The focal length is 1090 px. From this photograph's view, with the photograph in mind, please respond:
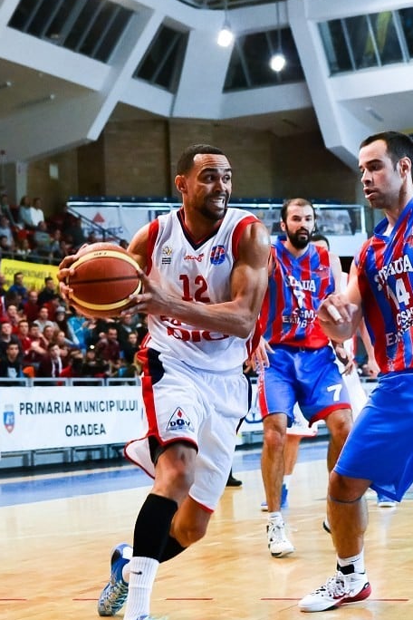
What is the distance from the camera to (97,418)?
54.2 feet

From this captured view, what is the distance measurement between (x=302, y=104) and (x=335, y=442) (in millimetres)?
26882

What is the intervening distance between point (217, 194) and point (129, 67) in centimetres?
2541

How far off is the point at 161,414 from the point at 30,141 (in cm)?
2665

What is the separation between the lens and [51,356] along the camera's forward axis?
16.6 metres

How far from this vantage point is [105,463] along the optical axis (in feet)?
56.3

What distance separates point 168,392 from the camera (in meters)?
4.57

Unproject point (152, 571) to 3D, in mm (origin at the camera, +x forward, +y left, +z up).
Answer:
(4257, 209, -1009)

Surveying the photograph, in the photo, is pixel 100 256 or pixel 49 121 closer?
pixel 100 256

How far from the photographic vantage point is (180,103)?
33.3 meters

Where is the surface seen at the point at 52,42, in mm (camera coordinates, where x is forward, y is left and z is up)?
(27444, 3909, 6811)

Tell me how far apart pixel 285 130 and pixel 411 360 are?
3277cm

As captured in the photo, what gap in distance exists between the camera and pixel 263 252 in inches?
190

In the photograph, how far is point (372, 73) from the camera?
31.7 meters

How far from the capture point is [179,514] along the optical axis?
15.5 ft

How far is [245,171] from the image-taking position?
36473 millimetres

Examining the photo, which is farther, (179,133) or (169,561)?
(179,133)

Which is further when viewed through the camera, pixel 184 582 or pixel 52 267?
pixel 52 267

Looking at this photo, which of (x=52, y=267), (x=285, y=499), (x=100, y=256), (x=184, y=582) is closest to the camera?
(x=100, y=256)

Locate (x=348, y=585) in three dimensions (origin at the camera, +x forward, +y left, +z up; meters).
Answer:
(5.20, -0.67, -1.29)

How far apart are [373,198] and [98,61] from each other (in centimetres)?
2504

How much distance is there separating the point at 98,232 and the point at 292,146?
32.9 ft

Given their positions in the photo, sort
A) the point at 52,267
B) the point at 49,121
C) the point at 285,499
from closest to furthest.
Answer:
the point at 285,499 → the point at 52,267 → the point at 49,121
